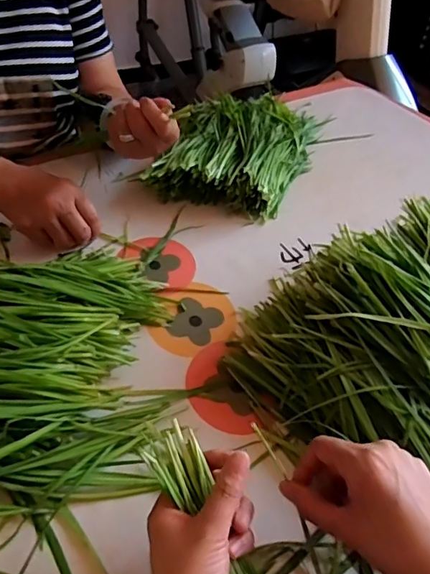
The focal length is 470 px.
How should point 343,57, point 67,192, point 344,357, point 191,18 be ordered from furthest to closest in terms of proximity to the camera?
point 191,18 > point 343,57 > point 67,192 > point 344,357

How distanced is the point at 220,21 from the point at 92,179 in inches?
60.04

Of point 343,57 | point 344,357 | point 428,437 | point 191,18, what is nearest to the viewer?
point 428,437

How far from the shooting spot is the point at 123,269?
52.3 centimetres

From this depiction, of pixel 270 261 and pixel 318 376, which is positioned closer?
pixel 318 376

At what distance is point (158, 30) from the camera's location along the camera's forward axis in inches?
89.36

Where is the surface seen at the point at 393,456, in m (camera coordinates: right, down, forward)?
(0.113, 0.107, 0.307)

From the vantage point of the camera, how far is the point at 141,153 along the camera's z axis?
0.57 meters

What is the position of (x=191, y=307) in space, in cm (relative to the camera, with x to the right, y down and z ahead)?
(-2.6, 2.3, 52.0)

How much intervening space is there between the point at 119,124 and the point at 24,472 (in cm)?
37.1

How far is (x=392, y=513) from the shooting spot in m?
0.29

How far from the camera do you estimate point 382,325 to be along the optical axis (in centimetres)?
40.6

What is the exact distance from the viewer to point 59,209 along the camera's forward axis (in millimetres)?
530

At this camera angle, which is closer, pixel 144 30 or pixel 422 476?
pixel 422 476

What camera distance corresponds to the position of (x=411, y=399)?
39.0cm

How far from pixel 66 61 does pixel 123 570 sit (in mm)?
669

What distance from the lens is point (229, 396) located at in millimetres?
448

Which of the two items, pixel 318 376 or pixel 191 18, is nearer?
pixel 318 376

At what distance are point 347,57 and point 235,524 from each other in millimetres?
1339

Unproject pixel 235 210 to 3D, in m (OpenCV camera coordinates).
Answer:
(0.027, -0.103, 0.634)

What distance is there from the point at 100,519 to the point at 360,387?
0.23 metres

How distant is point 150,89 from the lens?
2188 mm

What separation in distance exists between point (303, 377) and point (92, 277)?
0.23 m
